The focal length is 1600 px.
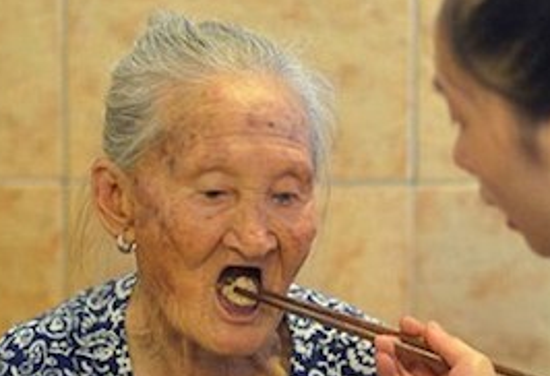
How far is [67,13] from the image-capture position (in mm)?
2690

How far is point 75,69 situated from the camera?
8.85 feet

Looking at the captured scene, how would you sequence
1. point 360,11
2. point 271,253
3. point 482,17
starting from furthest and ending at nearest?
point 360,11 → point 271,253 → point 482,17

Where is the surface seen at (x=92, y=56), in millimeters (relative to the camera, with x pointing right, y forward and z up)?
(-302, 2693, 217)

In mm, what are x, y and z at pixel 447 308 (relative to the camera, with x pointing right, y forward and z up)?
(291, 2687, -204)

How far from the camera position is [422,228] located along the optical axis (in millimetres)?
2682

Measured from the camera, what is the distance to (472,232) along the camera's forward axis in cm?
268

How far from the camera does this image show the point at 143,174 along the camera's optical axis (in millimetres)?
2088

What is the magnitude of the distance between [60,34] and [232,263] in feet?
2.66

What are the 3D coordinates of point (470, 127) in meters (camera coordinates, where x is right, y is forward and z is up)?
(0.19, 1.55, 0.06)

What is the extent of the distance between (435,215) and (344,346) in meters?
0.60

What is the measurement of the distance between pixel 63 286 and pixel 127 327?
60cm

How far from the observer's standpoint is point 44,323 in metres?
2.14

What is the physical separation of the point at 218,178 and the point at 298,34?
2.25ft

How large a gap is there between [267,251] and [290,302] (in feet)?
0.24

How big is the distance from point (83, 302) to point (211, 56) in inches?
15.1

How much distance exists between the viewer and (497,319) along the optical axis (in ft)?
8.80

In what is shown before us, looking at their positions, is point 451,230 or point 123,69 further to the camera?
point 451,230

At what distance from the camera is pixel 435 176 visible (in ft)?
8.76

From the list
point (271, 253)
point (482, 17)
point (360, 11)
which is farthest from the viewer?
point (360, 11)

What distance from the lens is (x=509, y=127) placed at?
4.97 feet

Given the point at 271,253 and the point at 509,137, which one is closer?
the point at 509,137

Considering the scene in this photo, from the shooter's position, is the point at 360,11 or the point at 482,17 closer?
the point at 482,17
